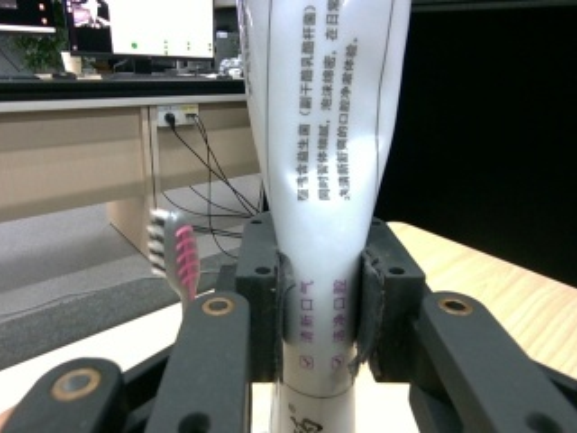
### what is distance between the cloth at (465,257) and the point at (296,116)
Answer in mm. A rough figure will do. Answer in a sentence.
I'd need a view that shows the cloth, and this one doesn't.

### Depth to the point at (287,255), please. Answer in mm. A rough figure will do. Answer in a sentence.
Looking through the camera, the point at (287,255) is about 85 millimeters away.

### Is the point at (475,42) set back farther from the camera than the point at (386,105)?
yep

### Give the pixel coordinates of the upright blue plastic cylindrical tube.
This photo doesn't show any upright blue plastic cylindrical tube.

### Find a white tube. Give the pixel, then the depth in mm.
(323,136), 75 millimeters

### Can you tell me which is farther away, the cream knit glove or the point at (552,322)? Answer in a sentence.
I can't answer that: there isn't a cream knit glove in the photo.

